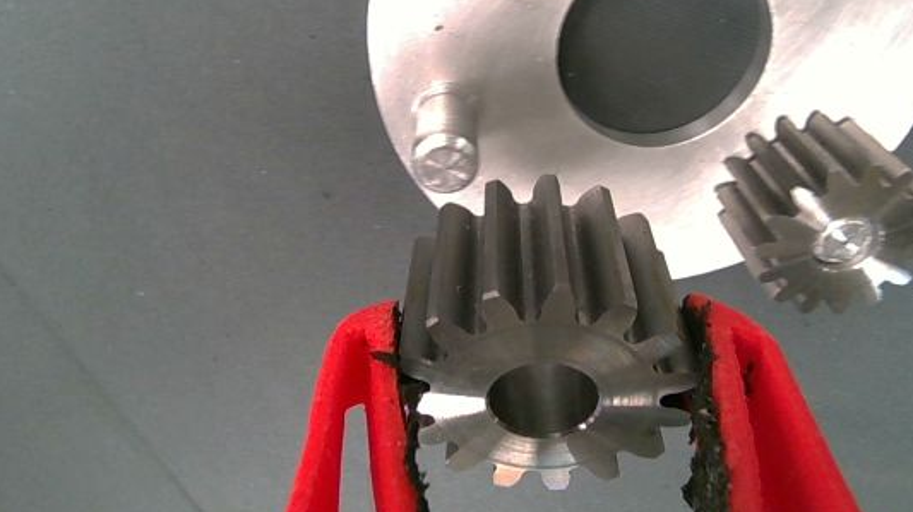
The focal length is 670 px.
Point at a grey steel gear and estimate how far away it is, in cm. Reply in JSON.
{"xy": [545, 341], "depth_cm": 8.3}
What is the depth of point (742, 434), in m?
0.072
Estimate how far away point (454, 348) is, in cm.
8.4
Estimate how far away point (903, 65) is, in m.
0.158
